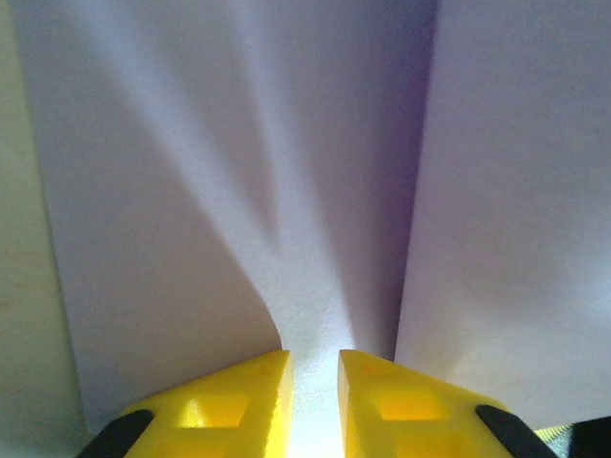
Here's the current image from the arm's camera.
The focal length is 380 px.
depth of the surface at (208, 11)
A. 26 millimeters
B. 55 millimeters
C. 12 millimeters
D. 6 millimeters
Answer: B
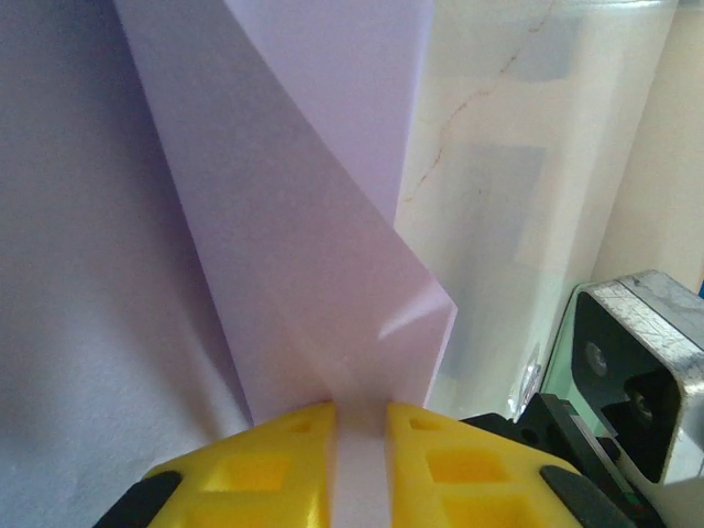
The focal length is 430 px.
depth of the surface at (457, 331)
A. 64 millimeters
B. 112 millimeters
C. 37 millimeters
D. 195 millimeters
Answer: D
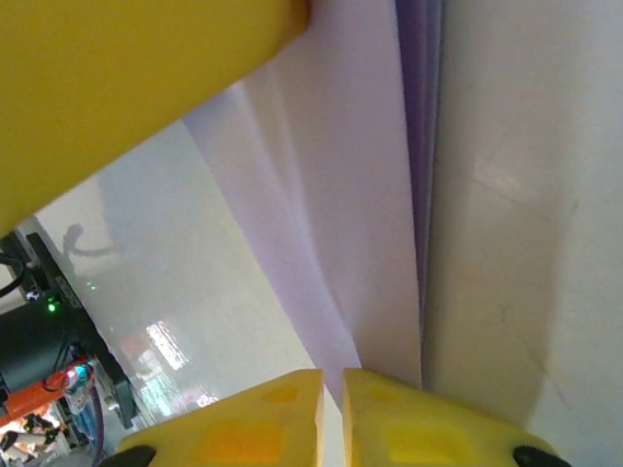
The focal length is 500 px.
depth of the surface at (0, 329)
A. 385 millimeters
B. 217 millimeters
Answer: A
